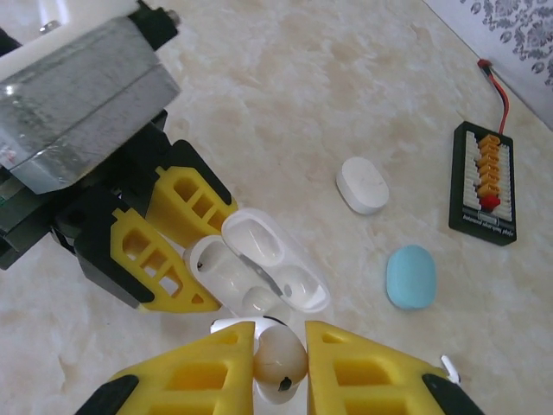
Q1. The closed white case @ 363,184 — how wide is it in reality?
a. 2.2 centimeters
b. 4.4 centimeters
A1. b

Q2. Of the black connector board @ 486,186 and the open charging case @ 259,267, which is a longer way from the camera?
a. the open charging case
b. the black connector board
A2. b

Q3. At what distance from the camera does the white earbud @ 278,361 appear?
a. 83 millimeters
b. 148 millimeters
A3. a

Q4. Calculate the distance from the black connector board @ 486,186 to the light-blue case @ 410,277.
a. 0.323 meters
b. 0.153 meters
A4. b

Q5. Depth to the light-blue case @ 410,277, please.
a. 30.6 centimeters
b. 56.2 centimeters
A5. a

